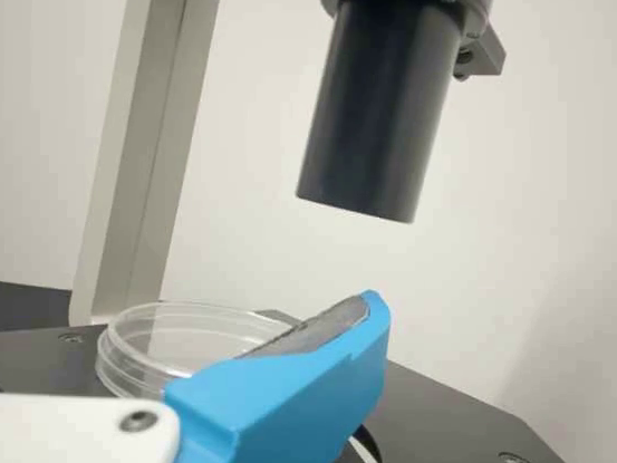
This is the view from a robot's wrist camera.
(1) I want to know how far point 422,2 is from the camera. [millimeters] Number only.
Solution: 122
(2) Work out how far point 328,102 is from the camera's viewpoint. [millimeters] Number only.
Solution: 134
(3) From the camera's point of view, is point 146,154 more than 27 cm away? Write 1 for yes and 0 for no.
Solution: 0
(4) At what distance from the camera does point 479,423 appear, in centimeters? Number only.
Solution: 15.1
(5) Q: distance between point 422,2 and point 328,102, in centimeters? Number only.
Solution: 3.3
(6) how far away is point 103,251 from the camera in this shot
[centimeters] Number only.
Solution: 19.6
